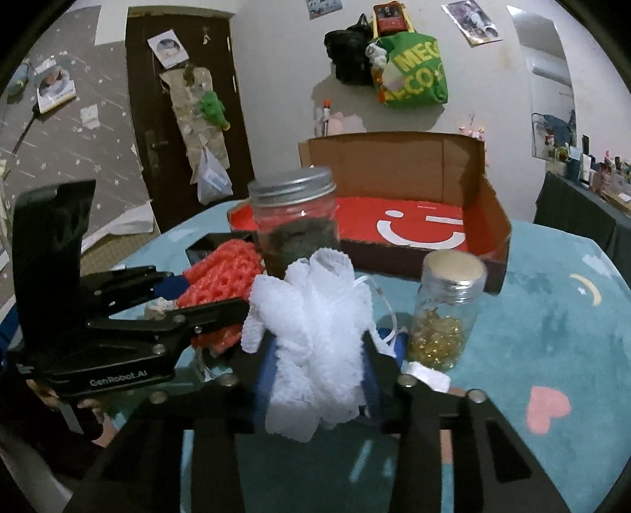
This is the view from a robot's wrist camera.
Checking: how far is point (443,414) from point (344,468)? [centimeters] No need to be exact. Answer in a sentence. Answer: The vector from point (443,414) to point (344,468) has a length of 8cm.
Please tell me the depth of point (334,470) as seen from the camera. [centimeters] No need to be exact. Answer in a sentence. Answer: Point (334,470) has a depth from the camera of 10cm.
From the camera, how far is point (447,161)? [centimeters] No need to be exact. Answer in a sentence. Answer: The distance from the camera to point (447,161) comes out to 35cm.
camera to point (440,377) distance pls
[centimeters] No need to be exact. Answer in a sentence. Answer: The distance between the lens and point (440,377) is 12cm.
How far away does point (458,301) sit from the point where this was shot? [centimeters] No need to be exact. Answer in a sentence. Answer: Relative to the camera, point (458,301) sits at a depth of 12cm.
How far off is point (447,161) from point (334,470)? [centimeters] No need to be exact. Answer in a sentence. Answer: The direct distance between point (334,470) and point (447,161) works out to 46cm.
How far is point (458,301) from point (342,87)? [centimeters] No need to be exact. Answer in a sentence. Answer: The vector from point (458,301) to point (342,87) has a length of 133cm.
